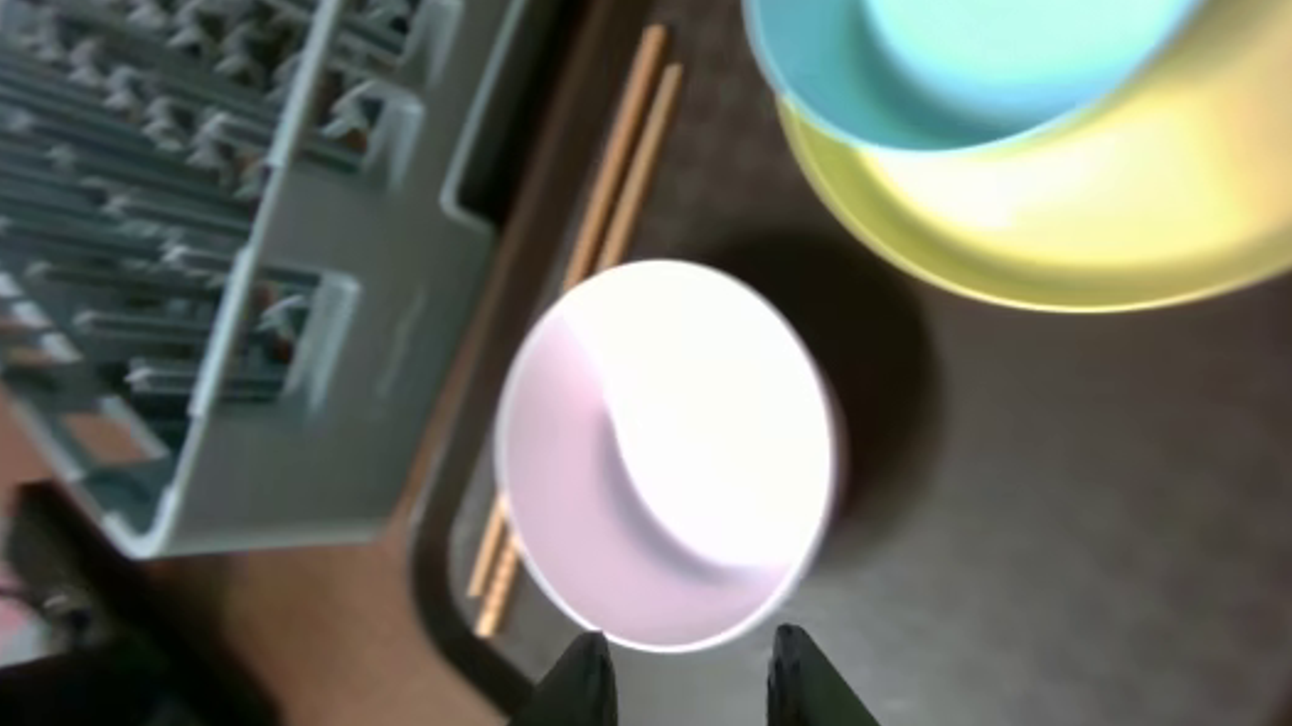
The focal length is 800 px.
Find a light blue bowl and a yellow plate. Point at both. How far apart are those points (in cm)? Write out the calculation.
Light blue bowl: at (924, 55), depth ≈ 24.5 cm
Yellow plate: at (1290, 124), depth ≈ 19.9 cm
Gap in the image plane ≈ 8.7 cm
Depth gap = 24.5 − 19.9 = 4.6 cm
Distance = √(gap in the image plane² + depth gap²) = √(8.7² + 4.6²) = 9.8 cm
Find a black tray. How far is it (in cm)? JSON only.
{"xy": [1150, 481], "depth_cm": 21.8}
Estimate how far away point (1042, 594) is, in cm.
23.1
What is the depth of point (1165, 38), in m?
0.205
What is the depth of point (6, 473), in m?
0.555
